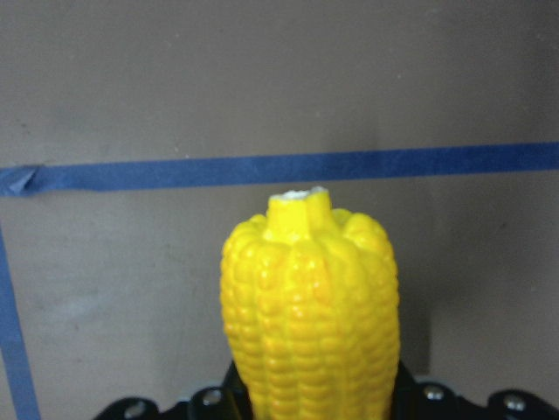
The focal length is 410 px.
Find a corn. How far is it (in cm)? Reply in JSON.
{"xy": [309, 283], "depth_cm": 9.8}
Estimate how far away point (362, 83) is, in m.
0.14
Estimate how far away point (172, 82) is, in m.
0.14
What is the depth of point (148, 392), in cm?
16.6
